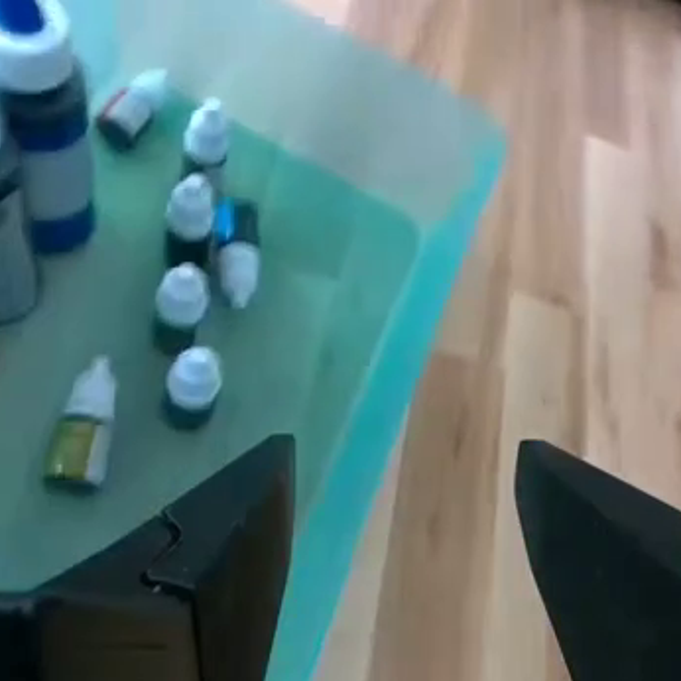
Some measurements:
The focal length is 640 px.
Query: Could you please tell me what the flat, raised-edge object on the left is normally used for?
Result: It is normally used for holding or carrying small items together.
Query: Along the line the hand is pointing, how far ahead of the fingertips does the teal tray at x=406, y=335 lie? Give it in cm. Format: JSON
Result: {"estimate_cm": 18.5}
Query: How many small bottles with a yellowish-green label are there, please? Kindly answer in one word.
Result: One
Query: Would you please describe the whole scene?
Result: Several small bottles with white tops, some upright and some lying down, are on a translucent teal tray, with larger bottles at the left edge. The tray rests on a light wood-grain surface. Two dark gripper fingers reach in from the bottom of the view.
